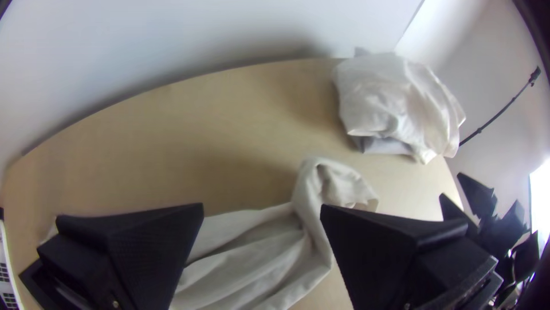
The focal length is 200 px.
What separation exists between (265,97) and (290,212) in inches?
8.45

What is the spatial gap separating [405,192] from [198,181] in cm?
38.0

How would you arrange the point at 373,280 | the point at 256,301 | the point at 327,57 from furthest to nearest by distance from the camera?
the point at 327,57 > the point at 256,301 > the point at 373,280

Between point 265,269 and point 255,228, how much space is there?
2.07 inches

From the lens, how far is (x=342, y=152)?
1.068 ft

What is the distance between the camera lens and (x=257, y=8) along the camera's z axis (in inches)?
14.53

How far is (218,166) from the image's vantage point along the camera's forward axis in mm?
286

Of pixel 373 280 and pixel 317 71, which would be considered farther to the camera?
pixel 317 71

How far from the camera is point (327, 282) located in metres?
0.232

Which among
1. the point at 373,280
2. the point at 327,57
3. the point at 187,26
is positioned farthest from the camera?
the point at 327,57

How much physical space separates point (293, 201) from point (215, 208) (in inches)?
4.20

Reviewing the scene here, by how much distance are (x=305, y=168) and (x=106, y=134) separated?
34.1cm

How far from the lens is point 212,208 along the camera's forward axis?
0.849 ft

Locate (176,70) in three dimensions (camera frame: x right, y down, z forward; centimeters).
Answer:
(-21.9, -22.7, 44.3)

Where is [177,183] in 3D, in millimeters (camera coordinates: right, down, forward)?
(-121, 35, 266)

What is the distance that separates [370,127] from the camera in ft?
0.930

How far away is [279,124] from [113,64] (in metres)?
0.402

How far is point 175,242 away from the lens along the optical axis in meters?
0.075

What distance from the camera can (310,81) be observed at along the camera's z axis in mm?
390

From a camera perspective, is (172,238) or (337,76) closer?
(172,238)

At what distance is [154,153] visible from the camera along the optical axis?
0.279 meters

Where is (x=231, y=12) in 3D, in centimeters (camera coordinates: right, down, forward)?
(-6.7, -33.2, 35.8)

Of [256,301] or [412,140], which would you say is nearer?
[256,301]
